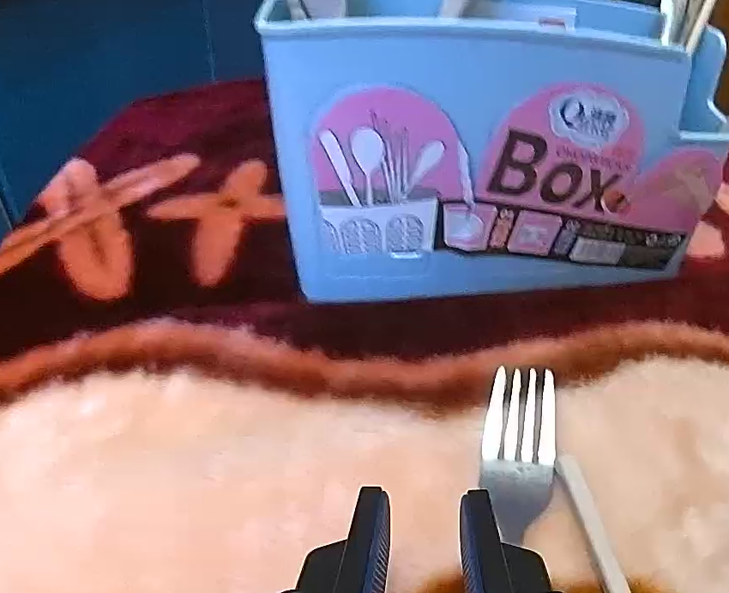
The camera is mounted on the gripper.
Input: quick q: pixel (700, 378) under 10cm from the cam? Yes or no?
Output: No.
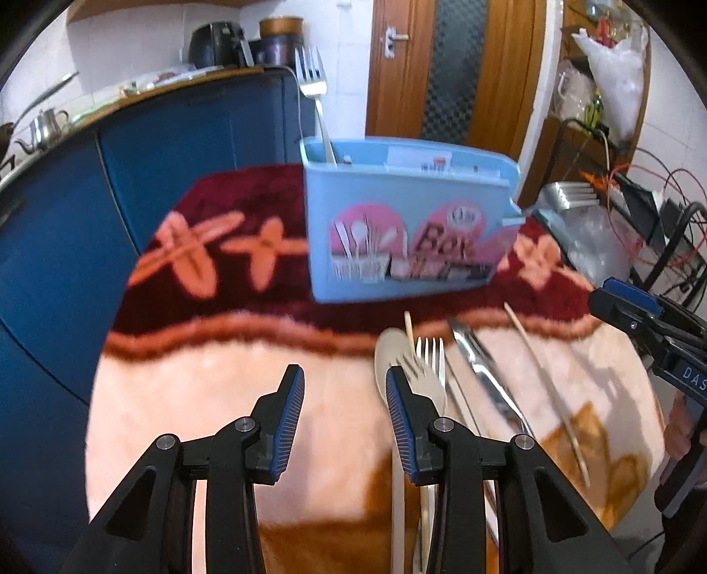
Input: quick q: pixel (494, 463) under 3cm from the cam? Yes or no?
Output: No.
